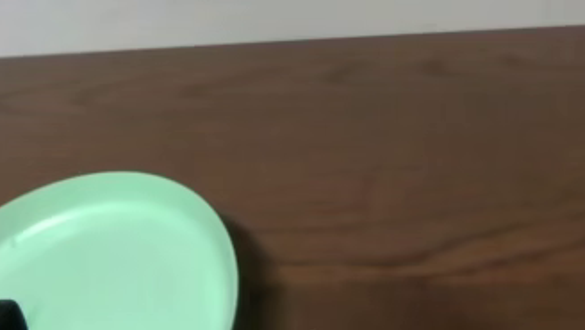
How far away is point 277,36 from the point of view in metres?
0.608

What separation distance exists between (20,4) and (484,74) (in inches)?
18.72

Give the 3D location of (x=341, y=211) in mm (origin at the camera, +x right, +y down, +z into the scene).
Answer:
(33, 30, 382)

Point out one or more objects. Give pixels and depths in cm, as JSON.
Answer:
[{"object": "mint-green plate", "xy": [77, 302], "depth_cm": 30.7}]

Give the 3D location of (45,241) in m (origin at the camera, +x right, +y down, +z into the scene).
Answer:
(-0.137, 0.042, 0.325)

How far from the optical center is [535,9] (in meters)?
0.578

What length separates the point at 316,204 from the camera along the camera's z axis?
0.391 m

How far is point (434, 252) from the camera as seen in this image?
1.134 ft

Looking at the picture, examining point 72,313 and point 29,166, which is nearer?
point 72,313

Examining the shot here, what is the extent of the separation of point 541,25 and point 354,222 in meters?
0.356

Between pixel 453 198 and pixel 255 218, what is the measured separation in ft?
0.431

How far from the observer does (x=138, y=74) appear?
579 mm

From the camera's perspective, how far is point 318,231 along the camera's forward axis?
0.369 metres

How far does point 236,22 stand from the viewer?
23.66 inches

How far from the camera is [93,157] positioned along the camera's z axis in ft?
1.512

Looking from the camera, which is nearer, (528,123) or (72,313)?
(72,313)

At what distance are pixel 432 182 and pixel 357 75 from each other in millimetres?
172
